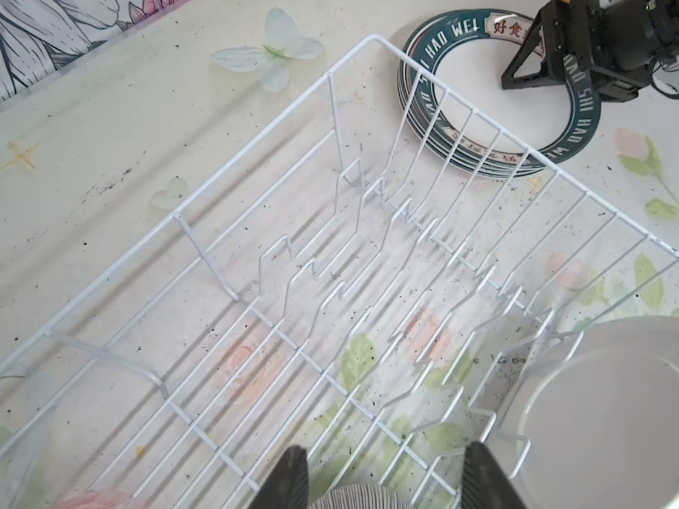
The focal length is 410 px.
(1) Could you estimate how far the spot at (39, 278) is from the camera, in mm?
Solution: 360 mm.
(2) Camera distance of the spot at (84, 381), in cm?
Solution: 33.5 cm.
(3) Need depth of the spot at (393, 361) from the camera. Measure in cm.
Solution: 34.5 cm.
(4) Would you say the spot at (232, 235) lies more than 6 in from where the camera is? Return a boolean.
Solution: True
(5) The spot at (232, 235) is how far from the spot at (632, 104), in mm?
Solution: 484 mm.
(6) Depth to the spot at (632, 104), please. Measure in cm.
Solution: 45.3 cm.
